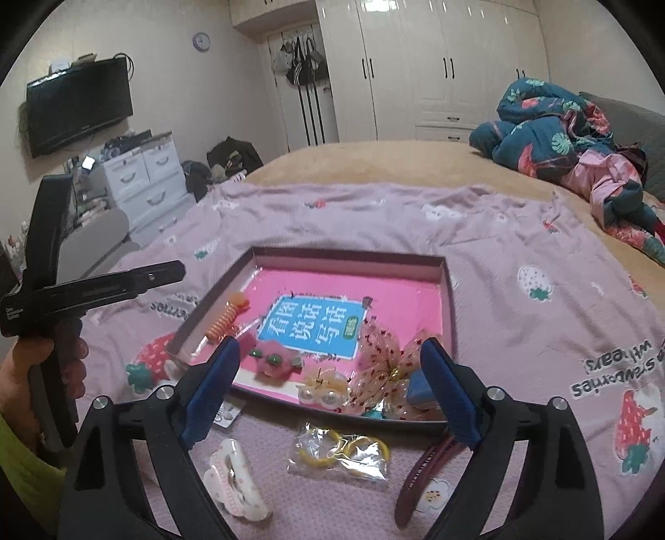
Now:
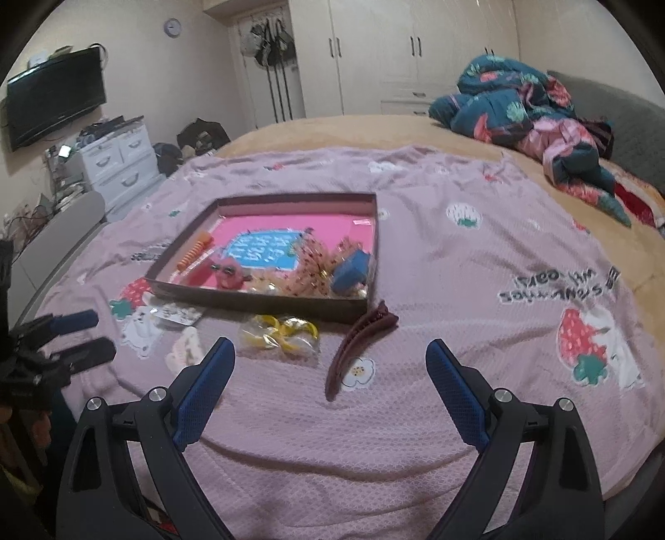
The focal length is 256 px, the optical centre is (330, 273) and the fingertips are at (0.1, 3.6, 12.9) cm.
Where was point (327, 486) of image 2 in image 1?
out of view
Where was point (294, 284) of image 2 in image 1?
[360, 389]
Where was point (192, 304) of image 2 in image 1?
[227, 392]
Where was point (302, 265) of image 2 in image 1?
[368, 362]
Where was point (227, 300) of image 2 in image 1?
[274, 405]
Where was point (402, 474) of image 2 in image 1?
out of view
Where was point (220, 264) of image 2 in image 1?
[264, 351]
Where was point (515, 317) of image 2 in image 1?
[584, 414]
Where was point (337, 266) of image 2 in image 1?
[413, 370]
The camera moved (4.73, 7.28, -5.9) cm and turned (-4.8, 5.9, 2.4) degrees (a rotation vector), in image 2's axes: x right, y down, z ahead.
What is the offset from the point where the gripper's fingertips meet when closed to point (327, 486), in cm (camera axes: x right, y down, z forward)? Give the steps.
Match in image 1: out of view, so can't triangulate
Depth by eye ≈ 13.5 cm
Right of the camera ≈ -0.2 cm
Down from the camera ≈ 15.2 cm
From the fingertips = (right, down, depth) − fingertips = (-0.2, 15.2, 13.5) − (0.1, 3.6, 12.9) = (-0.3, 11.6, 0.6) cm
If I closed now, would that point be between the fingertips? no
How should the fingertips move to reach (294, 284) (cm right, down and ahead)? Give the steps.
Match in image 1: (360, 389)
Lens distortion: too large to triangulate
Depth by eye ≈ 27.8 cm
Right of the camera = (x − centre x) × depth / focal length = (294 − 330) × 27.8 / 256 = -3.9 cm
Down from the camera = (y − centre y) × depth / focal length = (284 − 273) × 27.8 / 256 = 1.2 cm
From the fingertips = (right, down, depth) − fingertips = (-3.9, 1.2, 27.8) − (0.1, 3.6, 12.9) = (-4.0, -2.4, 14.9) cm
If I closed now, would that point be between the fingertips? no
